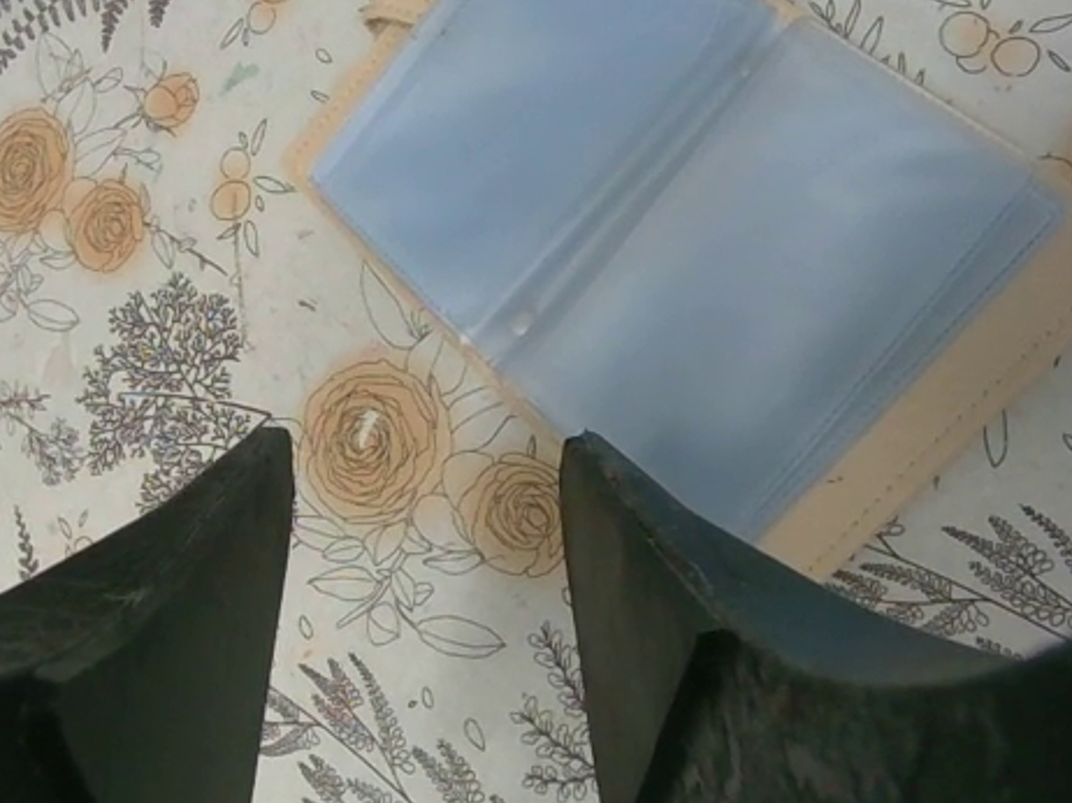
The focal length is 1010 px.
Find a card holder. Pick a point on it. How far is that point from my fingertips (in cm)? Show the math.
Where the fingertips would meet: at (424, 455), depth ≈ 14.9 cm
Card holder: at (718, 237), depth ≈ 20.6 cm
Ahead = object depth - fingertip depth = 20.6 - 14.9 = 5.7 cm
Right of the fingertips ≈ 6.0 cm
Down from the fingertips ≈ -3.7 cm
Total distance = √(ahead² + right² + down²) = √(5.7² + 6.0² + (-3.7)²) = 9.1 cm
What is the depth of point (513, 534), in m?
0.222
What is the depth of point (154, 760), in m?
0.077
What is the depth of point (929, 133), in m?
0.196
